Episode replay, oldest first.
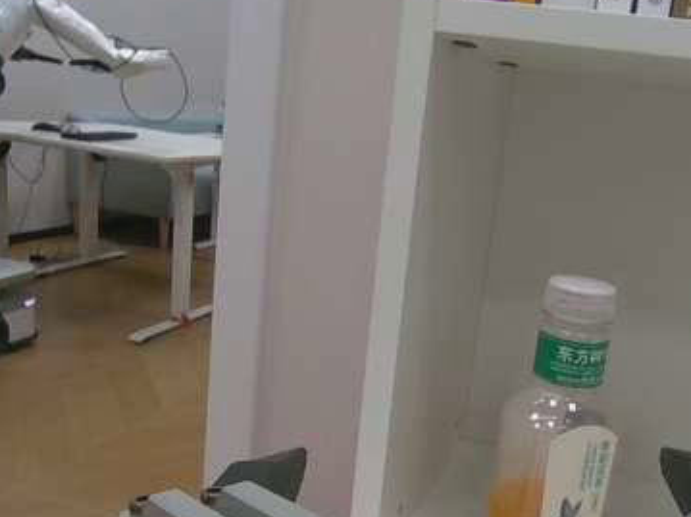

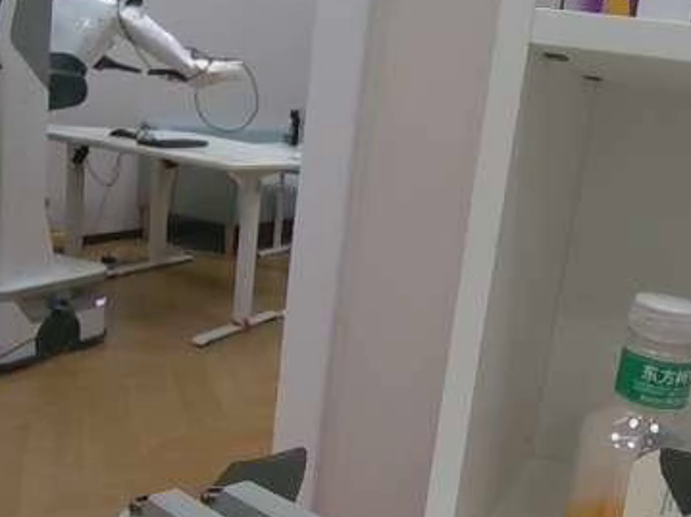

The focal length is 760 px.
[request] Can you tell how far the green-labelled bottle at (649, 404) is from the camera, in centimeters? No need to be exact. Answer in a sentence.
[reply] The depth of the green-labelled bottle at (649, 404) is 40 cm.
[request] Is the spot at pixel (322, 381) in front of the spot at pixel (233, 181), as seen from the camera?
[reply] Yes
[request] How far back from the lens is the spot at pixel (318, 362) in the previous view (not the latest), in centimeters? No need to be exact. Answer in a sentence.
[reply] Looking through the camera, the spot at pixel (318, 362) in the previous view (not the latest) is about 74 cm away.
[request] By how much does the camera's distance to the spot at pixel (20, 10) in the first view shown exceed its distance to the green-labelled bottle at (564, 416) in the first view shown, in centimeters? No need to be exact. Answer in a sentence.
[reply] The depth gap between the green-labelled bottle at (564, 416) in the first view shown and the farther spot at pixel (20, 10) in the first view shown is 234 cm.
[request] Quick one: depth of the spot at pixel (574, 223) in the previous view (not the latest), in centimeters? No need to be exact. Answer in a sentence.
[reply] The spot at pixel (574, 223) in the previous view (not the latest) lies at roughly 61 cm from the camera.
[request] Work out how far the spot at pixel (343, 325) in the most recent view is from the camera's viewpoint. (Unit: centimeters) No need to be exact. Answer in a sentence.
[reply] The spot at pixel (343, 325) in the most recent view appears at a camera distance of 74 cm.
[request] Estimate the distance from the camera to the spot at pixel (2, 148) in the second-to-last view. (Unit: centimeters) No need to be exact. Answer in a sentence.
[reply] The distance between the lens and the spot at pixel (2, 148) in the second-to-last view is 346 cm.
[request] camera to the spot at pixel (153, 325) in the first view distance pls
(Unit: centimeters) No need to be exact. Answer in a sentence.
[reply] The range from the camera to the spot at pixel (153, 325) in the first view is 320 cm.
